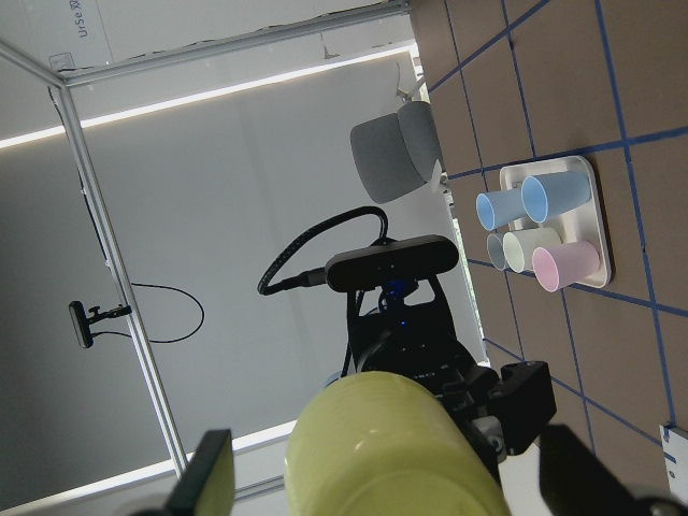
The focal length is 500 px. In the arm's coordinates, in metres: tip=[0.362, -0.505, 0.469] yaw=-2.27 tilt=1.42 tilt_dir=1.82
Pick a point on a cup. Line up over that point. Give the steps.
Cup: at (398, 450)
Going straight down, the gripper lands: right of the image
Error right in the image ≈ 0.005 m, after correcting for the viewing angle (in raw pixels, the point is left of the landing spot)
Error up in the image ≈ 0.000 m
Image right, in the arm's axes = (cos(yaw), sin(yaw)) = (cos(-2.27), sin(-2.27)) = (-0.644, -0.765)
Image up, in the arm's axes = (-sin(yaw), cos(yaw)) = (0.765, -0.644)
Move = error right × image right + error up × image up = 0.005 × (-0.644, -0.765) + 0.000 × (0.765, -0.644) = (-0.003, -0.004) m
Target = tip + move = (0.362, -0.505) + (-0.003, -0.004) = (0.359, -0.509) m
Length of the move = √((-0.003)² + (-0.004)²) = 0.005 m
Lined up before the move (within 0.02 m)? 0.005 < 0.02, so yes
